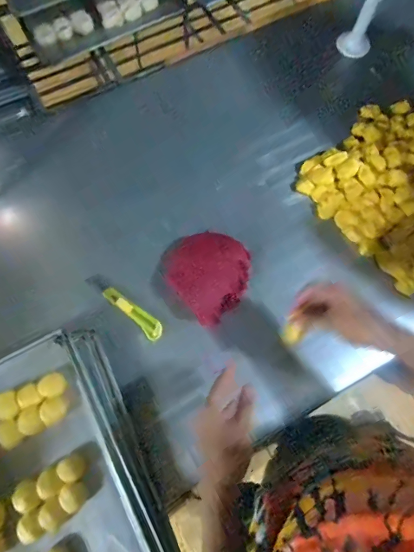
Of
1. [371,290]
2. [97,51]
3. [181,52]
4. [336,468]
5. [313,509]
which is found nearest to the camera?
[313,509]

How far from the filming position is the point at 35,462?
20.86 inches

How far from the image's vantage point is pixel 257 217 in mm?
810

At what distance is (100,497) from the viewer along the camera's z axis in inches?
20.47

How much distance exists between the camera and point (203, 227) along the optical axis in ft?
2.855

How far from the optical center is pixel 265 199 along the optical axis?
0.793m

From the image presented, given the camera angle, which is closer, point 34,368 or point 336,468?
point 336,468

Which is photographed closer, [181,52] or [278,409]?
[278,409]

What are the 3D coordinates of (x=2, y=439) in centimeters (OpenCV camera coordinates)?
(-30.9, 24.7, 53.3)

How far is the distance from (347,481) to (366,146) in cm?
61.5

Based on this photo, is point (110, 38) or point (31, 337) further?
point (31, 337)

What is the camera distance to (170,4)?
2.550 ft

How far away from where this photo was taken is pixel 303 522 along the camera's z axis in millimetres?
352

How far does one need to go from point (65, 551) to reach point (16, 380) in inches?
18.08

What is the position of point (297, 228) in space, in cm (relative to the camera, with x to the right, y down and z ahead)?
(19.9, -10.5, 77.8)

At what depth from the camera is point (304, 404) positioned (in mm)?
595

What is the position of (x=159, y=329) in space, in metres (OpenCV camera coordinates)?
(-0.086, 0.096, 0.636)

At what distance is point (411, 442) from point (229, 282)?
364 mm

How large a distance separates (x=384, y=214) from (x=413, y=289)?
0.148m

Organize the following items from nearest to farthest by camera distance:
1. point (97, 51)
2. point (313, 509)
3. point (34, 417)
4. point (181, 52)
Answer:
point (313, 509)
point (34, 417)
point (97, 51)
point (181, 52)

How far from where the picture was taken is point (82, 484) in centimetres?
52.5

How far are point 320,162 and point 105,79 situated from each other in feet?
1.733

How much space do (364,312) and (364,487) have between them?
0.217 metres
